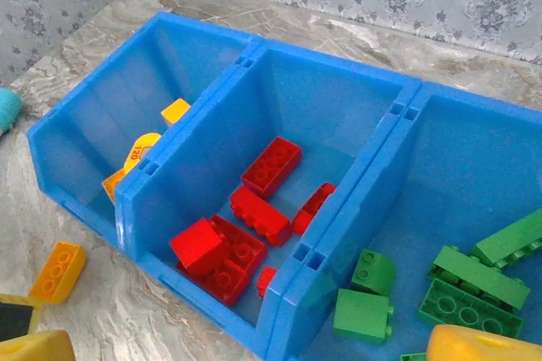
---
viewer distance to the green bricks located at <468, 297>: 10.9 inches
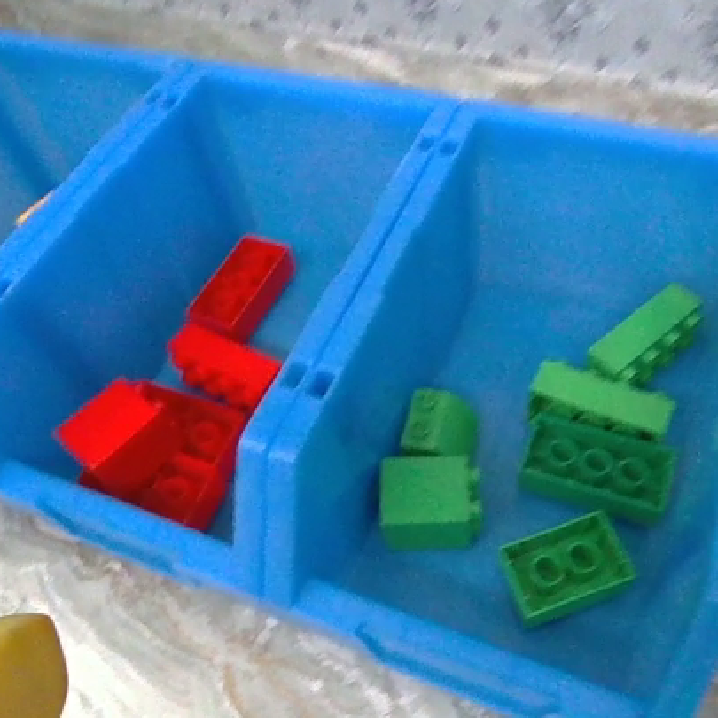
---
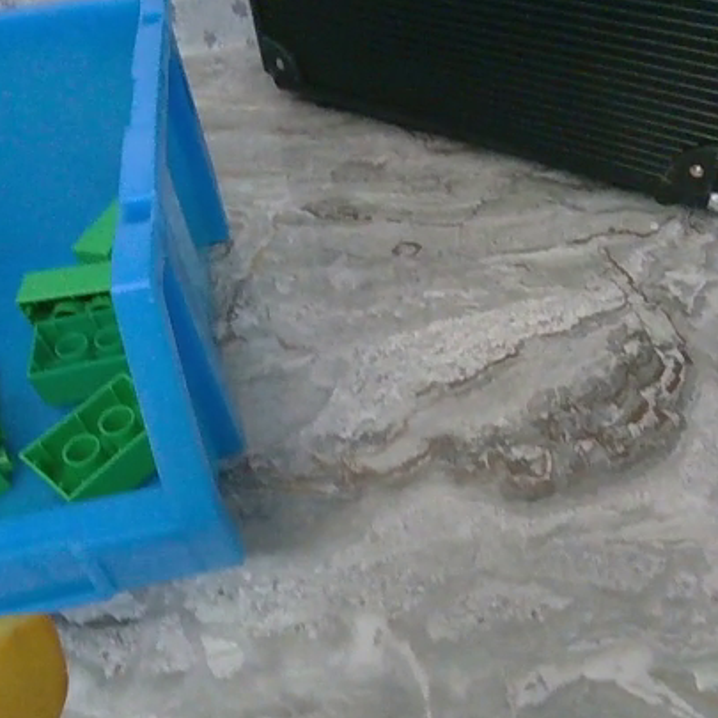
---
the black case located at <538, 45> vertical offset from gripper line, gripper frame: 3.0 inches up
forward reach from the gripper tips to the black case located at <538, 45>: 11.5 inches
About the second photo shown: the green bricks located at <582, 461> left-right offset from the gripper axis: 3.3 inches to the right
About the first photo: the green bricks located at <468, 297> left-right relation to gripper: right
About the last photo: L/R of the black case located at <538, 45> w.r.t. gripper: right
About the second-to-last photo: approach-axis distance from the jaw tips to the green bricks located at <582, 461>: 7.9 inches
